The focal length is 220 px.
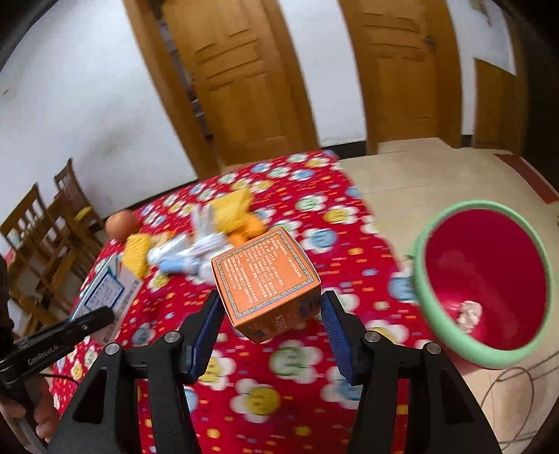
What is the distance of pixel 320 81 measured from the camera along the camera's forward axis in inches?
42.64

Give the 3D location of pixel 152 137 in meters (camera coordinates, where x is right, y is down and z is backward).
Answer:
(-0.937, -0.777, -1.320)

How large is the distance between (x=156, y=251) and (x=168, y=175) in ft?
5.240

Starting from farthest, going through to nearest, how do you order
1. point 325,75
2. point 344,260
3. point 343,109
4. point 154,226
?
1. point 343,109
2. point 325,75
3. point 154,226
4. point 344,260

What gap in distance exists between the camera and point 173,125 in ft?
4.195

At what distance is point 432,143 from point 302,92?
124.7 cm

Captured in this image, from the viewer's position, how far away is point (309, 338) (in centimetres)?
16.4

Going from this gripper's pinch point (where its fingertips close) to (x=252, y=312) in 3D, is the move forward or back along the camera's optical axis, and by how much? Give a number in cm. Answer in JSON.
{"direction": "back", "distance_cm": 3.3}

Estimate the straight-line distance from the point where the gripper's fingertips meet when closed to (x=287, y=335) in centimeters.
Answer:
6.3

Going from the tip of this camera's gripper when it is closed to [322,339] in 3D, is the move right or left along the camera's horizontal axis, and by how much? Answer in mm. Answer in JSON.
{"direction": "right", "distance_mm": 38}

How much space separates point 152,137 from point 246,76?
84.6 cm

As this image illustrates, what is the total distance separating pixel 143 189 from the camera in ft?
5.434

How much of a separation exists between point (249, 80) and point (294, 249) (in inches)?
66.60

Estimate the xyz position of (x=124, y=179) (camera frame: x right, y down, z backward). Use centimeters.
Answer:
(-135.8, -54.1, -154.8)

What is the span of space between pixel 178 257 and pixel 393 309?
251 mm

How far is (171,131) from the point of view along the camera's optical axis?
131.1 centimetres

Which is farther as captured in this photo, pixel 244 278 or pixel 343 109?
pixel 343 109

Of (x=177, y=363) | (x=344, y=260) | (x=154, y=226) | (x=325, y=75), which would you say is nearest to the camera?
(x=177, y=363)

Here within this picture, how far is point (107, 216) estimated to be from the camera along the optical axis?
1.825 metres

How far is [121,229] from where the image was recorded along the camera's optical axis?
362 mm

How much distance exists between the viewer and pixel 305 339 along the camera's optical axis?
0.538 feet

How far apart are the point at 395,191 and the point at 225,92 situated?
4.723ft

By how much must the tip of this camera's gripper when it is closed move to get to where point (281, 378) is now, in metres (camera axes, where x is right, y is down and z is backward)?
(0.004, 0.074, -0.015)

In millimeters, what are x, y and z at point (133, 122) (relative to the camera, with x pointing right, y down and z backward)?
(-1074, -885, -1201)

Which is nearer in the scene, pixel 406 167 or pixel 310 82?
pixel 310 82

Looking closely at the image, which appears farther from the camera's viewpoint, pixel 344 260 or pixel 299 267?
pixel 344 260

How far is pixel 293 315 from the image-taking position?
112 mm
